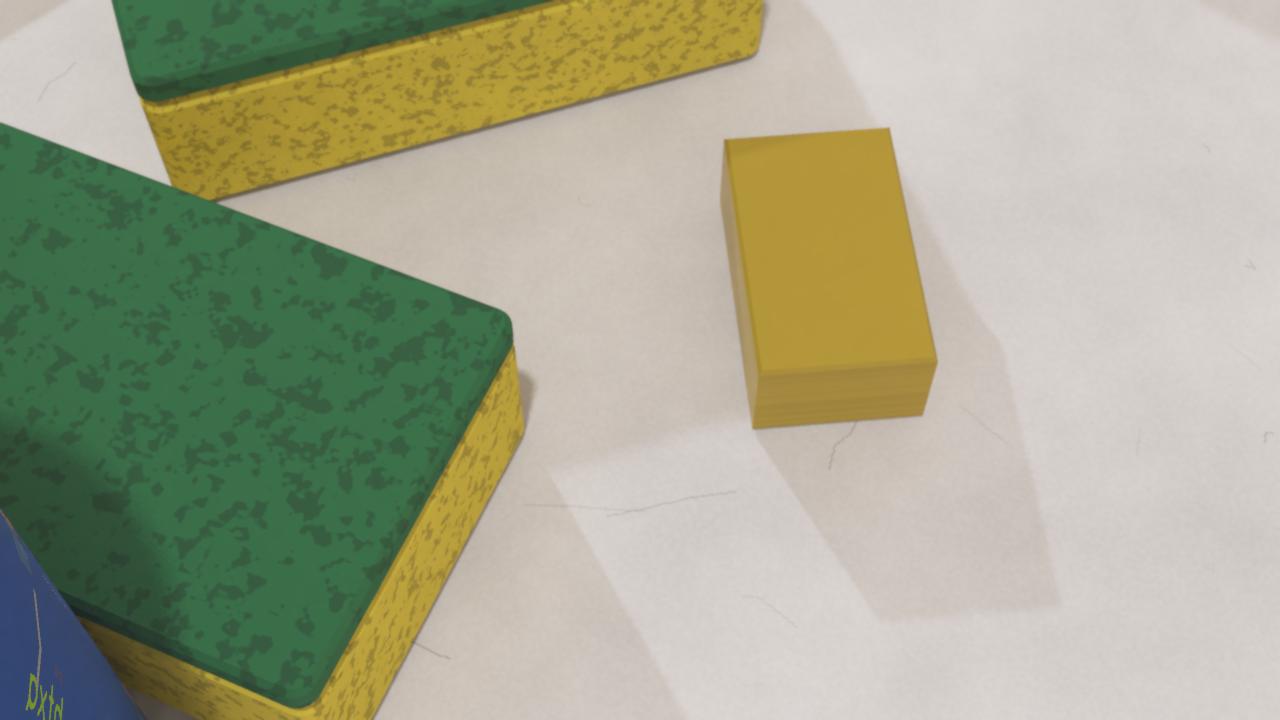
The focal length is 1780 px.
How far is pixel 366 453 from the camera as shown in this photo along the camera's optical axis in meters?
0.259

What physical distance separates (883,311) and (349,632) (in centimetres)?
10.2

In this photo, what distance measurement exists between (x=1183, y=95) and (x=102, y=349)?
0.667 ft

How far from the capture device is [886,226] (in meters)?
0.300

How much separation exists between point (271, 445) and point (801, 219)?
98 millimetres

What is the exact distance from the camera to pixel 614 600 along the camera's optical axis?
0.286 metres

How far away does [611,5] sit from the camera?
316mm

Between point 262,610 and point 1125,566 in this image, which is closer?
point 262,610

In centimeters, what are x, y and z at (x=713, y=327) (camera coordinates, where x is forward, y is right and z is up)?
(31.3, 1.3, 0.6)

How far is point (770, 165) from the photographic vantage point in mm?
307

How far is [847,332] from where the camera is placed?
0.290m

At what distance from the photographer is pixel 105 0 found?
35.1 centimetres

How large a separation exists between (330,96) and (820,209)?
8.8 cm

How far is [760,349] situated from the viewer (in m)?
0.288

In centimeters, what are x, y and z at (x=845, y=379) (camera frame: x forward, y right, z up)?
(29.0, 3.3, -0.3)

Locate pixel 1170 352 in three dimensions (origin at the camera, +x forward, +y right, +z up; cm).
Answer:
(31.0, 9.2, 0.1)

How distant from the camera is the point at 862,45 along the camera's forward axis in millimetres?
345

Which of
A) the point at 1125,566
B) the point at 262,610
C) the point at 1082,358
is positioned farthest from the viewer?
the point at 1082,358

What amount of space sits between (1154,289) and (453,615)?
0.136m

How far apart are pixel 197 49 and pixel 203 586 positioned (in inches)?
3.85

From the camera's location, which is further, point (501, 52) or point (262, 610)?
point (501, 52)

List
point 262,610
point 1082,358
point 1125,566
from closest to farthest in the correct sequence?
point 262,610, point 1125,566, point 1082,358

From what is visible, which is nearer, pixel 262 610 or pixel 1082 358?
pixel 262 610
